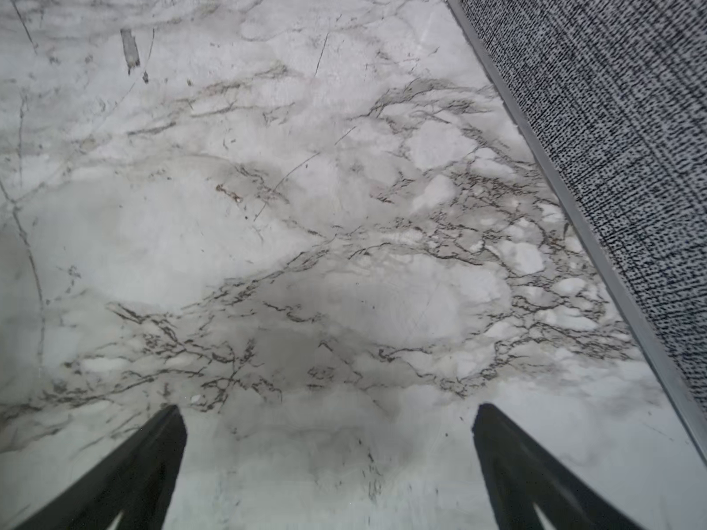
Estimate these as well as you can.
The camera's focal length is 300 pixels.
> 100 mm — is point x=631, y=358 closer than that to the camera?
Nope
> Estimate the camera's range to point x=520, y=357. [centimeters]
18.0 cm, roughly.
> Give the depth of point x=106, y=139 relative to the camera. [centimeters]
18.1 cm from the camera.
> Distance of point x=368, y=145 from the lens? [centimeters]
It's 22.0 cm away.
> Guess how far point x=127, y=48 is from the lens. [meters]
Roughly 0.212 m.
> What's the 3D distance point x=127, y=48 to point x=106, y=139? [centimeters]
Approximately 8.5 cm.
